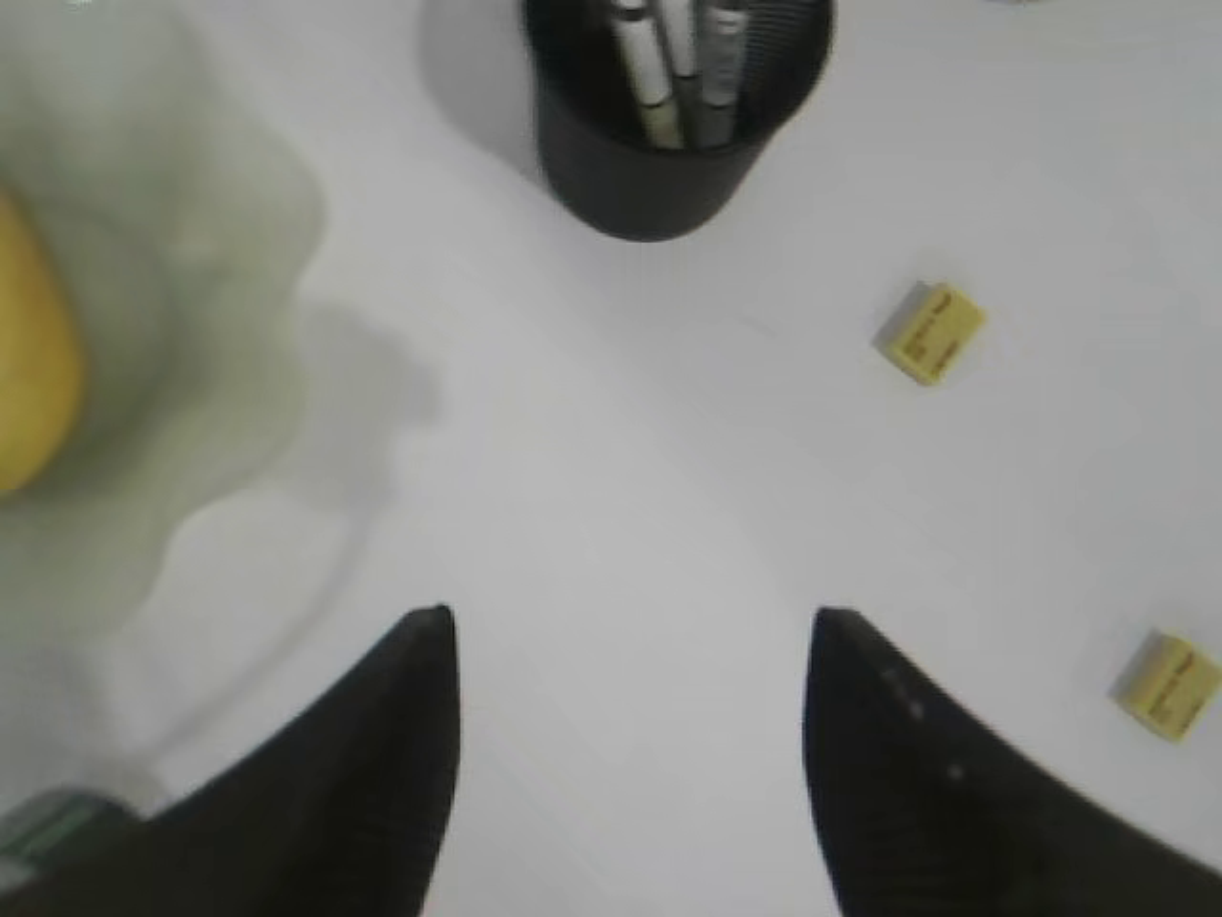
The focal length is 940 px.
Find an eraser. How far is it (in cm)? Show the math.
Pixel: (928, 329)
Edges: (899, 368), (959, 291)
Apparent span = √((959 - 899)² + (368 - 291)²) = 98 px
Real span ≈ 3.5 cm
Distance = focal length · real span / apparent span = 940 · 3.5 / 98 = 33.6 cm
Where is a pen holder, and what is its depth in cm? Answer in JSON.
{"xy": [680, 132], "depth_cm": 30.5}
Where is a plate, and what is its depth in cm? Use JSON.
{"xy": [172, 289], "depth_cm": 32.7}
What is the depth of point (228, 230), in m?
0.313
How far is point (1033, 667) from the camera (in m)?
0.351
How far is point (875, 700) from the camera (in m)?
0.093
